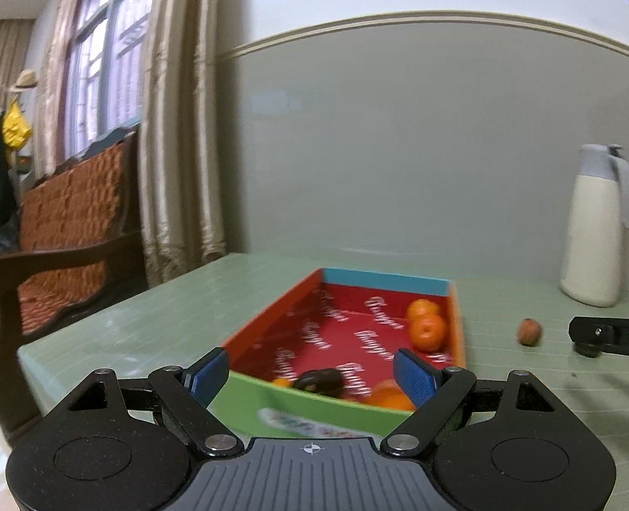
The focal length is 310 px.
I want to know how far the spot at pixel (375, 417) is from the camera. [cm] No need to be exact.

Approximately 15 centimetres.

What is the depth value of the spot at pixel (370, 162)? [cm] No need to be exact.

Somewhere near 61 centimetres.

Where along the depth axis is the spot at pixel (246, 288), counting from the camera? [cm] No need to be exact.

Approximately 49 centimetres.

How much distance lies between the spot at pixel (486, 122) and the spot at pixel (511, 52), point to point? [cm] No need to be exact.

They're about 18 centimetres apart.

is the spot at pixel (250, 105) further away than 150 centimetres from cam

no

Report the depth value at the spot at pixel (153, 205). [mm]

About 668 millimetres.

